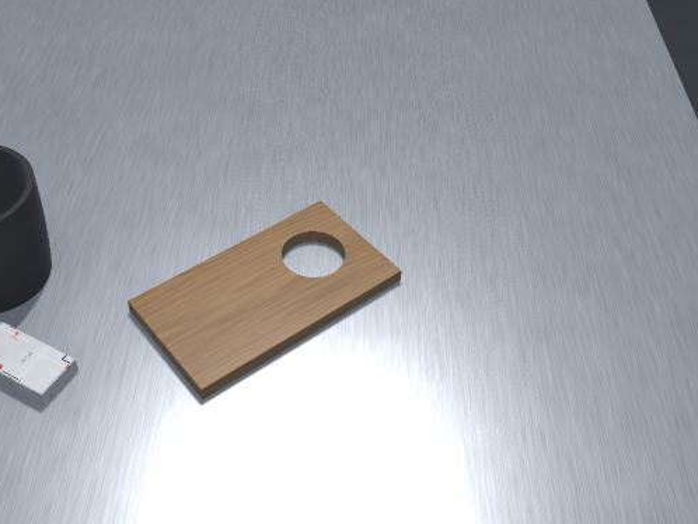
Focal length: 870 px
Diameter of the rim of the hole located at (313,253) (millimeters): 47
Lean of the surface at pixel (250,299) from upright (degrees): 90
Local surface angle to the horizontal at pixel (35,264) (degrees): 85
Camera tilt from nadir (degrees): 43
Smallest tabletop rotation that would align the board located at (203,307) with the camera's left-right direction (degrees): 40
